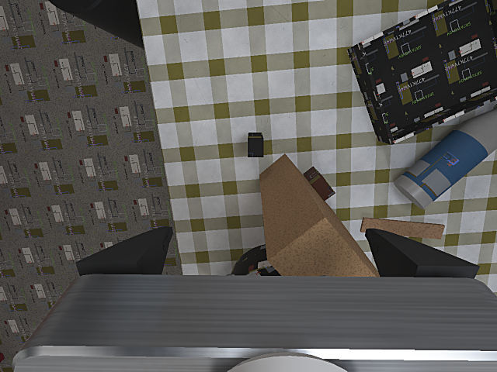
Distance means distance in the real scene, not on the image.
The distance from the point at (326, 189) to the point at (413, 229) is 18cm.
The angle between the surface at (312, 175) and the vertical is 0°.
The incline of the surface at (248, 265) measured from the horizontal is 83°.
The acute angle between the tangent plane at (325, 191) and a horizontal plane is 0°.
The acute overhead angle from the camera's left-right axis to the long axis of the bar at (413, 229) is 5°.
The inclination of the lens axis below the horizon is 74°.
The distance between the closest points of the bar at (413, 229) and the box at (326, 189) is 8cm.
